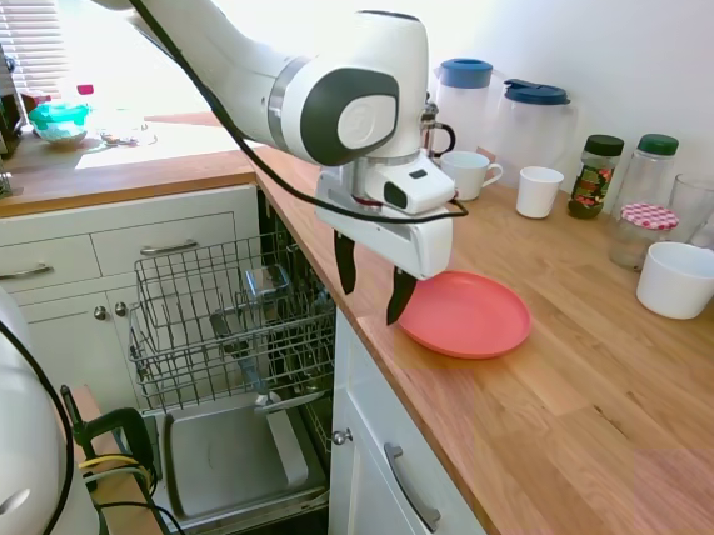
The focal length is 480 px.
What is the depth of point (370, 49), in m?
0.428
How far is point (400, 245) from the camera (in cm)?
53.7
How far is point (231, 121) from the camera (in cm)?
49.2
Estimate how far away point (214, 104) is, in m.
0.489
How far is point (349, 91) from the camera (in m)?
0.402
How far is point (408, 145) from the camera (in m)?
0.498
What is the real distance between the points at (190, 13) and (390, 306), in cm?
38.3
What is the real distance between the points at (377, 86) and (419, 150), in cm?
12.2
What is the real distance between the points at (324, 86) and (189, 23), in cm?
12.4
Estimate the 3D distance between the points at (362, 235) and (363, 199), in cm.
5.6
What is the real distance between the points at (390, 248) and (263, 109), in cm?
21.1
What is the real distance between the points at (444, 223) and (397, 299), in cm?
12.2
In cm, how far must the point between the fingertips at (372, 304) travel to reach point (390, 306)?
5.2
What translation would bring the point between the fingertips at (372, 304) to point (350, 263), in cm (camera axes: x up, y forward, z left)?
5.6, -0.1, 2.9
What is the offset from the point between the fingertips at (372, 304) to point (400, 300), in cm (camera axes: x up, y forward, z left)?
0.9, -6.1, -2.8
